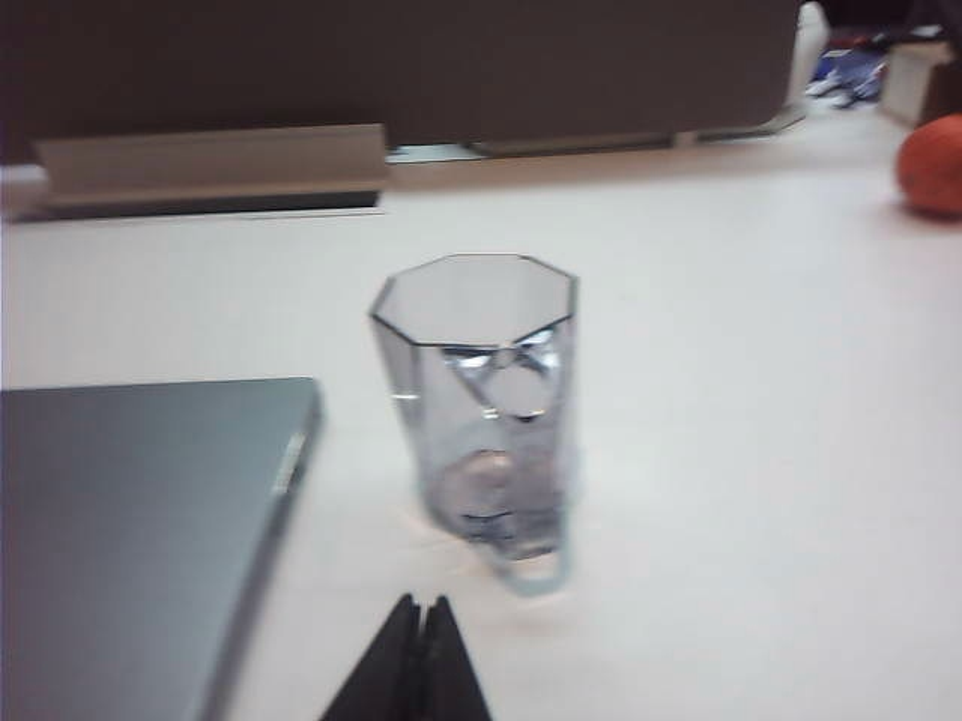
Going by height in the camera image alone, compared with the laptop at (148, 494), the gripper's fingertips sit lower.
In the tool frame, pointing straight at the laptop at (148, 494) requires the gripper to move down.
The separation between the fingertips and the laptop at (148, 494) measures 25 cm.
